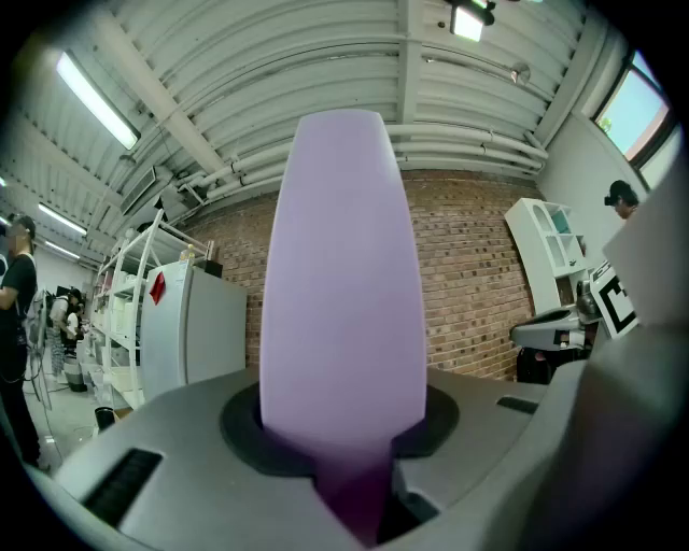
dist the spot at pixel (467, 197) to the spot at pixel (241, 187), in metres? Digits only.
2.23

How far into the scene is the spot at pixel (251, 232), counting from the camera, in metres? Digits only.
1.41

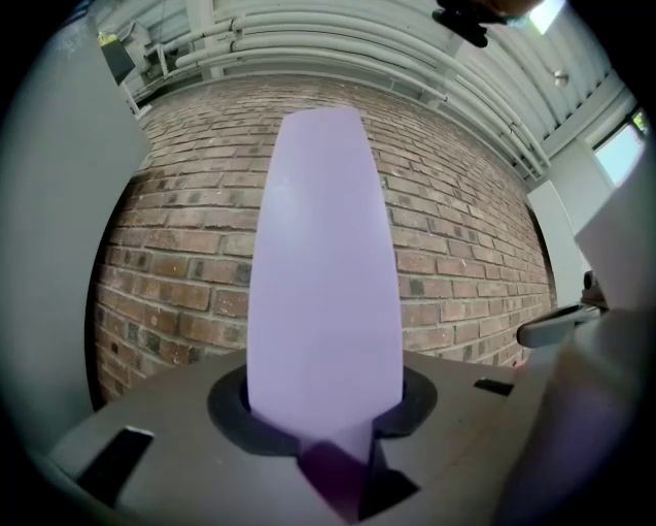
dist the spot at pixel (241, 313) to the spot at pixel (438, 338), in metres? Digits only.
0.43

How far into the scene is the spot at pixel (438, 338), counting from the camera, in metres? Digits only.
0.30

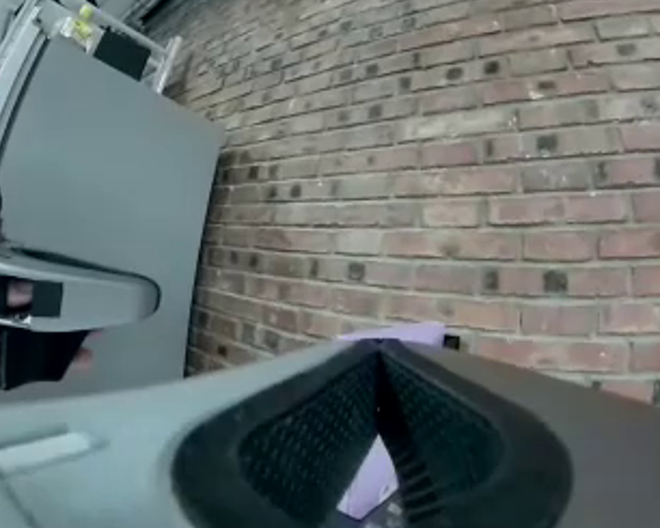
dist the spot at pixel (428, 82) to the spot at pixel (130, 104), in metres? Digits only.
0.67

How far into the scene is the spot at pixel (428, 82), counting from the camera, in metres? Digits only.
0.59

